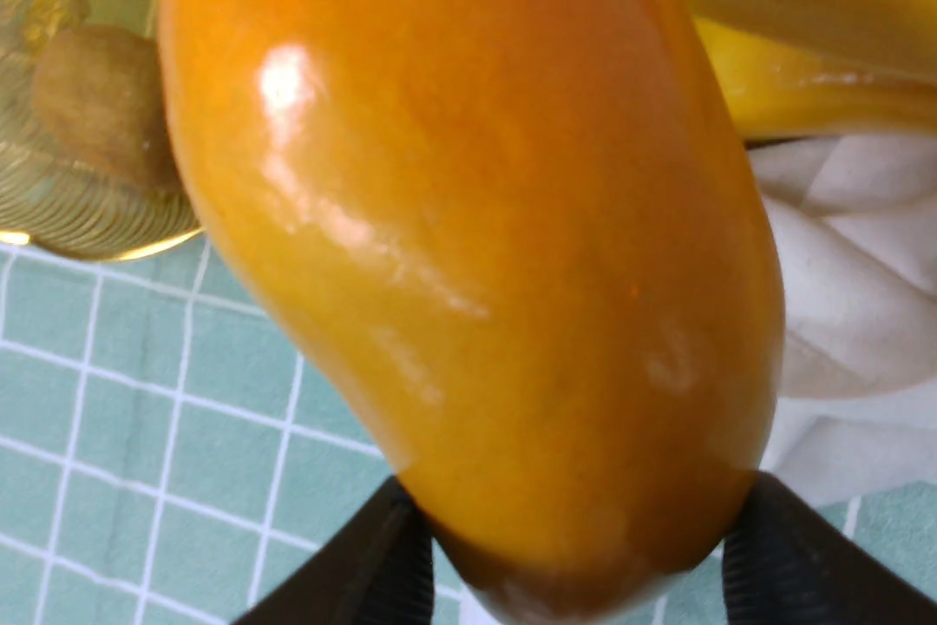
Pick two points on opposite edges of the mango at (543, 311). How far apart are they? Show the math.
Actual size ≈ 5.8 cm
Opposite edges: (268, 311), (783, 311)
Apparent size = 783 − 268 = 515 px
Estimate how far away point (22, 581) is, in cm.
31.9
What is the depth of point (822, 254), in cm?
20.1
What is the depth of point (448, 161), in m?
0.071
